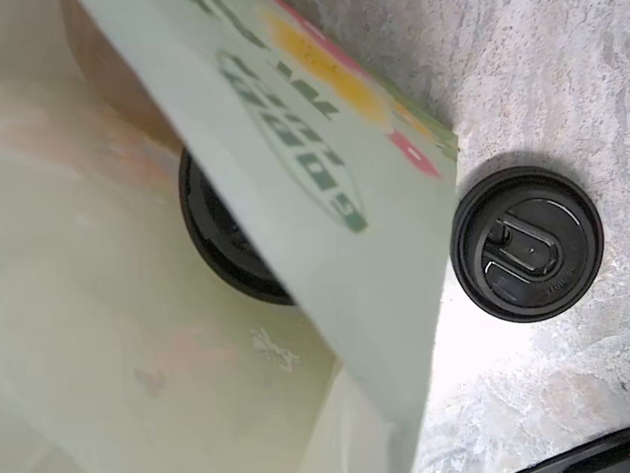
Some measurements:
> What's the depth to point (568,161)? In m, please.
0.293 metres
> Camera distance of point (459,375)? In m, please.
0.340 metres
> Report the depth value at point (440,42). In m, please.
0.292 metres
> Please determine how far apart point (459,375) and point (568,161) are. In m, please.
0.151 metres
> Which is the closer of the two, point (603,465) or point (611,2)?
point (611,2)
